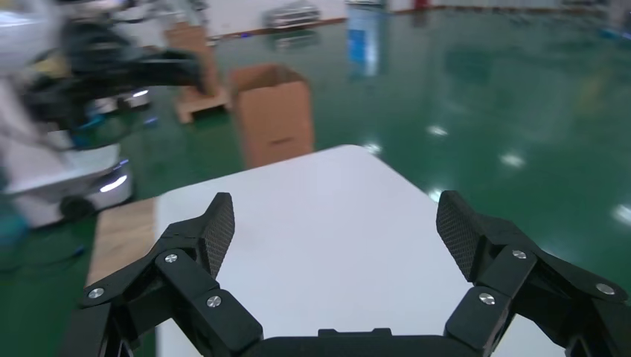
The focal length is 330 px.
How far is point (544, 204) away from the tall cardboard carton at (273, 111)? 5.1 feet
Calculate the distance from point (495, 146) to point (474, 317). 8.3 feet
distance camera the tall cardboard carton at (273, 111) 4.0 feet
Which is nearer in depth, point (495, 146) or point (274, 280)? point (274, 280)
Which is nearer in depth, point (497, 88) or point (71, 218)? point (71, 218)
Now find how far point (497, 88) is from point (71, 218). 11.7 feet
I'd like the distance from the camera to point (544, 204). 5.7 feet
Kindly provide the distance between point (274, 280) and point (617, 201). 6.6 feet
